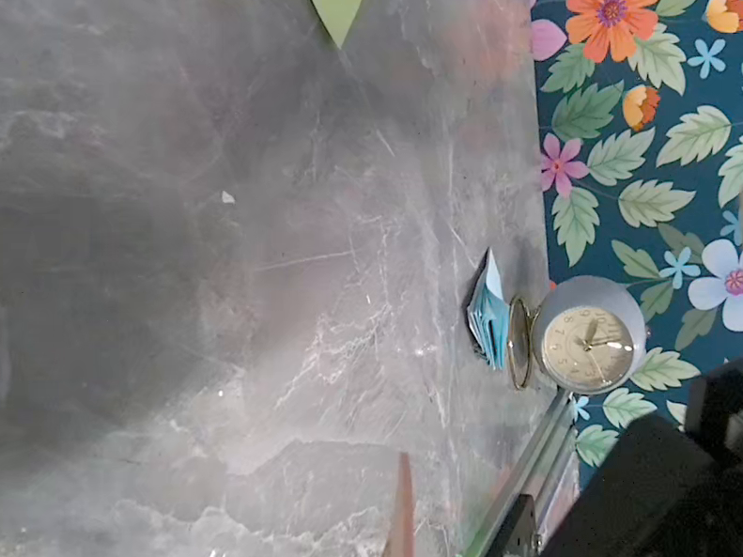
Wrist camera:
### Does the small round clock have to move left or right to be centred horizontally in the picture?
left

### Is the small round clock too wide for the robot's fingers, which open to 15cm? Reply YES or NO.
NO

